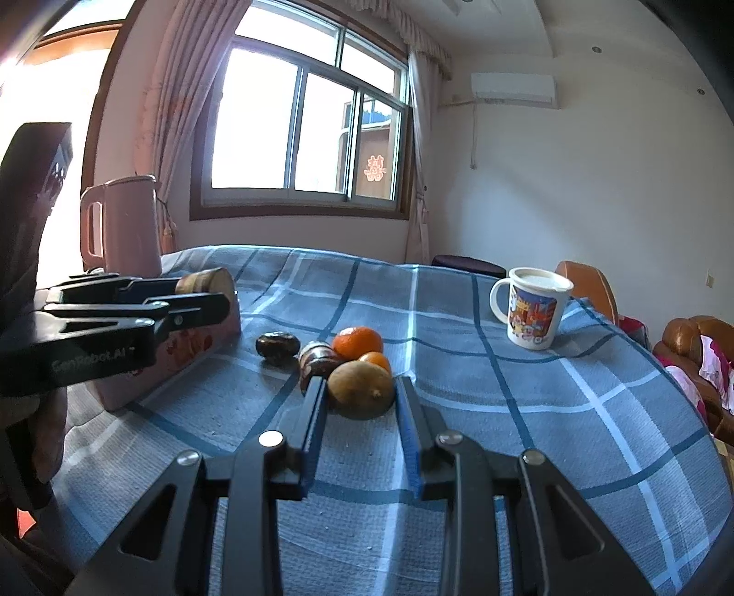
the spot at pixel (x=296, y=159) camera depth ... 148 cm
viewer distance to the spot at pixel (x=592, y=301) ... 90 cm
the spot at pixel (x=432, y=99) vs the spot at pixel (x=443, y=150) nearer camera ... The spot at pixel (x=432, y=99)
est. distance the spot at pixel (x=472, y=88) to the spot at pixel (x=540, y=403) ... 280 cm
estimated depth of the spot at pixel (x=430, y=227) ... 264 cm
depth offset the spot at pixel (x=472, y=88) relative to the spot at pixel (x=540, y=403) ... 157 cm
